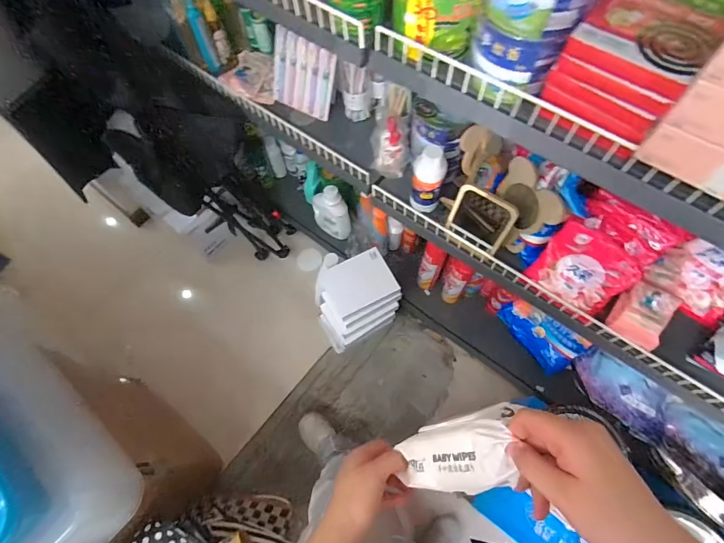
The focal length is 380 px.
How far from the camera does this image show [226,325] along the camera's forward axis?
1.53 m

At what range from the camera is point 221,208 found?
1267mm

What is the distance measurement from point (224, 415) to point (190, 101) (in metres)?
1.13

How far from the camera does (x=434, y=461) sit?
0.37 metres

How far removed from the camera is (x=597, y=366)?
107.1 centimetres

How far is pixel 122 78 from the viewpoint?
97.7cm

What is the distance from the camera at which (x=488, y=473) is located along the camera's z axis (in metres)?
0.32

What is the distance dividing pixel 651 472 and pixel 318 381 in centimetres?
91.4

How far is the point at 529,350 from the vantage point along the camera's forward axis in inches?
43.33

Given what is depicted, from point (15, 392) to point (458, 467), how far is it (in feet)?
2.41

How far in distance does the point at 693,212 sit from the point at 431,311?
86.0 cm

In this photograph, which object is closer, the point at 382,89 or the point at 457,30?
the point at 457,30

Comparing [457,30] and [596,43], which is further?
[457,30]

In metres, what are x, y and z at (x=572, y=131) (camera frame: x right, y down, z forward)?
(0.290, -0.193, 0.524)

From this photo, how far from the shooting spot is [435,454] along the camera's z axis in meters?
0.37

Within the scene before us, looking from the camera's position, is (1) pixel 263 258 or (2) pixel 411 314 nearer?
(2) pixel 411 314

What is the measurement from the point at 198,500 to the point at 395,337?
2.394 ft

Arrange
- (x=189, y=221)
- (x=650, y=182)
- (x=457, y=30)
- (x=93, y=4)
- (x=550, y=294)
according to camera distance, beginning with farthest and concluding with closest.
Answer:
(x=189, y=221), (x=93, y=4), (x=550, y=294), (x=457, y=30), (x=650, y=182)

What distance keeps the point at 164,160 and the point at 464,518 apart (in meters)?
1.37

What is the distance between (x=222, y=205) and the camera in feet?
4.15

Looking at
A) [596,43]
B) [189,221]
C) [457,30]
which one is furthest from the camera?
[189,221]

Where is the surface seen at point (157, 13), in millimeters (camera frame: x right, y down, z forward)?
(-511, -644, 953)

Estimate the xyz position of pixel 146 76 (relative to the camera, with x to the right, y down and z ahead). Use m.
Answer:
(-0.569, -0.513, 1.006)
